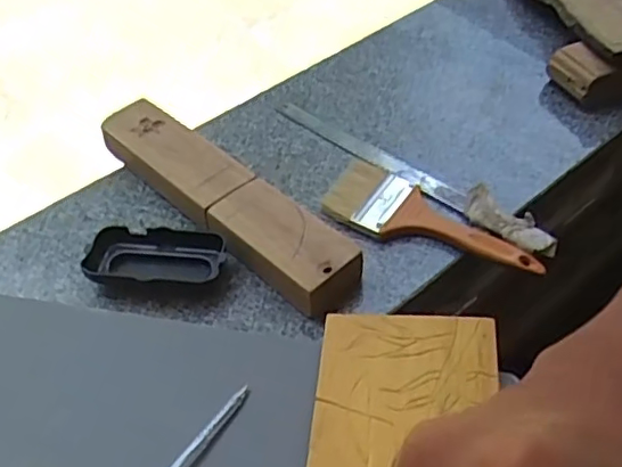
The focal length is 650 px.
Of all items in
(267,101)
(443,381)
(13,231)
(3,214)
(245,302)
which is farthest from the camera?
(3,214)

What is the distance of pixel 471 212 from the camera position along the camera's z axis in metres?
0.548

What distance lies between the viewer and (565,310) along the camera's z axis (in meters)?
1.274

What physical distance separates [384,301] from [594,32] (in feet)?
1.187

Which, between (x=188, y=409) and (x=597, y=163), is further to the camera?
(x=597, y=163)

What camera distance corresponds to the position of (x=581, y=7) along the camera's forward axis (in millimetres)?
670

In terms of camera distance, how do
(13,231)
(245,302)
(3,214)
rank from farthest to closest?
(3,214) → (13,231) → (245,302)

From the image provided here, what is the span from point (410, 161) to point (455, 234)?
0.102 m

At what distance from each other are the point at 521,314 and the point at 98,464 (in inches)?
39.34

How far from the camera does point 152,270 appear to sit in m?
0.536

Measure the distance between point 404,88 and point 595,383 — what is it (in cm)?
54.3

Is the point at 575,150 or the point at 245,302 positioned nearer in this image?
the point at 245,302

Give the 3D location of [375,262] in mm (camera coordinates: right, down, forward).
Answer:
(52, 23, 525)

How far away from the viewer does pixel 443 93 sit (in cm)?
67.0

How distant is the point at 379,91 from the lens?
2.236 ft

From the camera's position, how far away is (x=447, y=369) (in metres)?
0.412

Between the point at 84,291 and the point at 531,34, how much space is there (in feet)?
1.805

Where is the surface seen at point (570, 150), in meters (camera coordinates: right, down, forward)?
(0.237, -0.076, 0.595)

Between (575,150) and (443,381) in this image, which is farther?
(575,150)

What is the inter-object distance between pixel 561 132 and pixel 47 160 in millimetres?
1730

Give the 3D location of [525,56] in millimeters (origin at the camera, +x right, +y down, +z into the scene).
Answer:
(232, -191, 700)

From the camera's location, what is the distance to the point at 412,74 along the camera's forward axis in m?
0.689

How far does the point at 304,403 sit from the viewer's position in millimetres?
436
